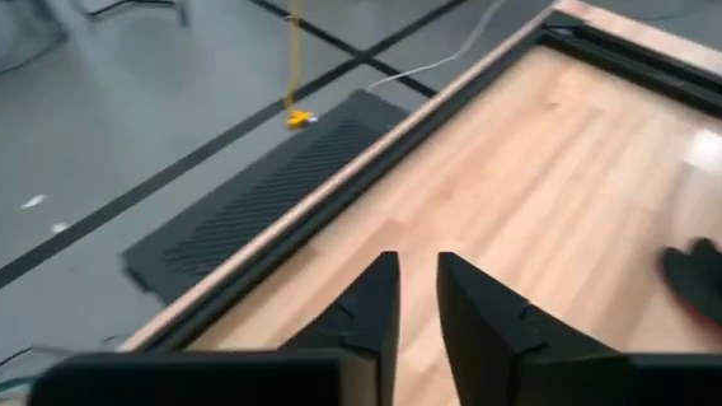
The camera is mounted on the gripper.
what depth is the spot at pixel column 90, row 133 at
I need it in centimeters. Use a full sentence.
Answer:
From the lens, the spot at pixel column 90, row 133 is about 175.1 centimetres away.
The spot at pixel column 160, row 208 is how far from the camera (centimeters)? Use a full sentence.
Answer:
The photo places the spot at pixel column 160, row 208 at a depth of 151.0 centimetres.
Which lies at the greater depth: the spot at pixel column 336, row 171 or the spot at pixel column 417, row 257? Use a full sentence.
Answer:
Of the spot at pixel column 336, row 171 and the spot at pixel column 417, row 257, the camera is farther from the spot at pixel column 336, row 171.
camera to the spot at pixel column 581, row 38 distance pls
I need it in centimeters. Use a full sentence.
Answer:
Seen from the camera, the spot at pixel column 581, row 38 lies at a depth of 61.7 centimetres.
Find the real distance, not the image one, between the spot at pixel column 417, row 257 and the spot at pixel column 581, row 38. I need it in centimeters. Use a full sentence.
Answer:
As the crow flies, the spot at pixel column 417, row 257 to the spot at pixel column 581, row 38 is 47.9 centimetres.
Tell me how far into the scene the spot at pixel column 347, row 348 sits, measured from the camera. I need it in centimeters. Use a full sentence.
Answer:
The estimated depth of the spot at pixel column 347, row 348 from the camera is 6.1 centimetres.
